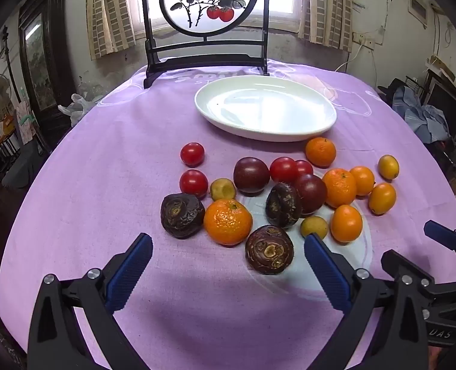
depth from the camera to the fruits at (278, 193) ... 17 cm
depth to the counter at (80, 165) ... 23 cm
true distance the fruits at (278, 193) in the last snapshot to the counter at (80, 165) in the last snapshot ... 30 cm
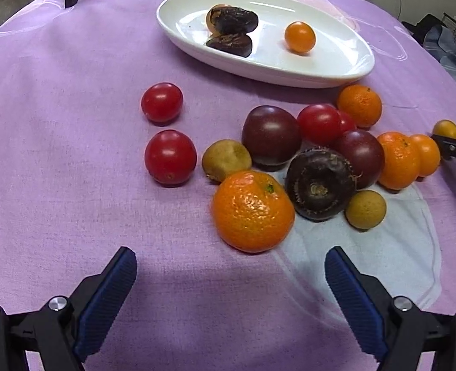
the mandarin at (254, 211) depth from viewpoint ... 12 cm
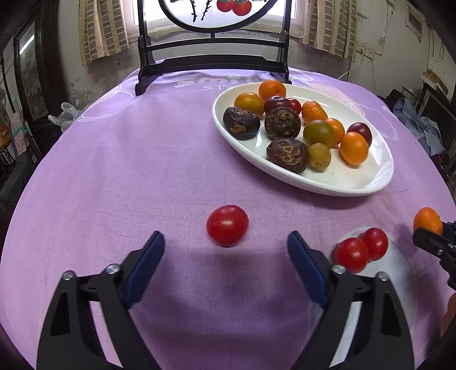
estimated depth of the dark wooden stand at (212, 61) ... 34 cm
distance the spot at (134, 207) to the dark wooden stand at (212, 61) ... 38 cm
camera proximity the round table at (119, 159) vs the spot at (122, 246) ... The spot at (122, 246)
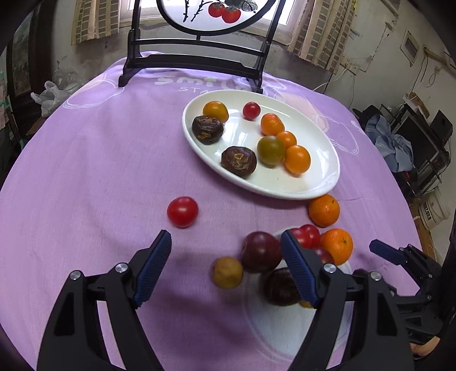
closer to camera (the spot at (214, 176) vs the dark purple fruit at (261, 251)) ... The dark purple fruit at (261, 251)
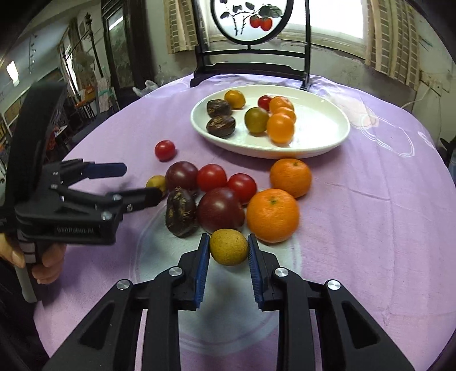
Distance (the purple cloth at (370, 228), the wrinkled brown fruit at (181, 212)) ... 19 cm
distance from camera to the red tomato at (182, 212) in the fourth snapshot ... 15 cm
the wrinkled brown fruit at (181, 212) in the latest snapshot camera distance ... 14 cm
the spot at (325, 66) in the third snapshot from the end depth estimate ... 77 cm
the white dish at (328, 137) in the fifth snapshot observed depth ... 22 cm
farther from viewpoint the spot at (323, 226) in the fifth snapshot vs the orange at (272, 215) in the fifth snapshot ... The spot at (323, 226) in the fifth snapshot
